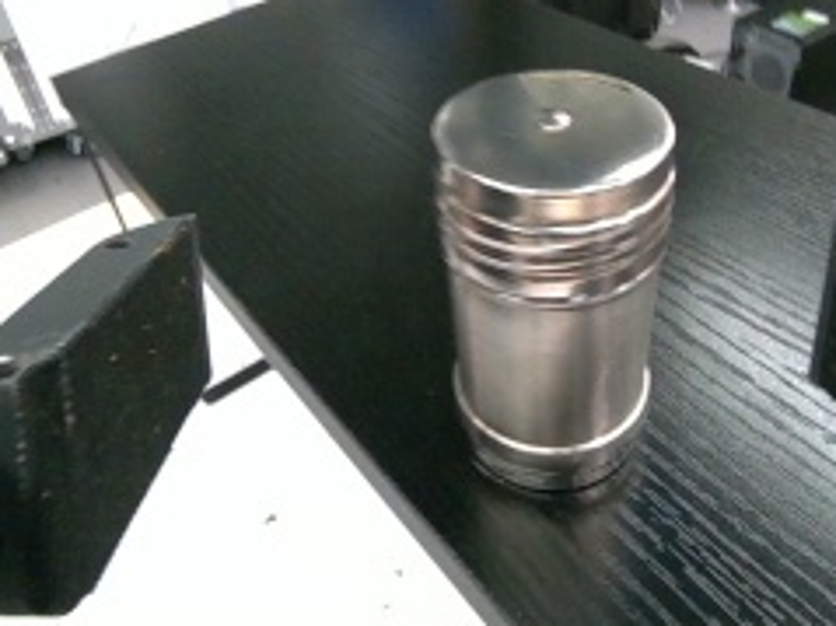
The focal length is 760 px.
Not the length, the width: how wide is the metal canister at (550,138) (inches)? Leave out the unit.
1.4
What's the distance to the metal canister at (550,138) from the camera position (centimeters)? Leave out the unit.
12.5
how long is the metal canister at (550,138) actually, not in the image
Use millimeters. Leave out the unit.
84
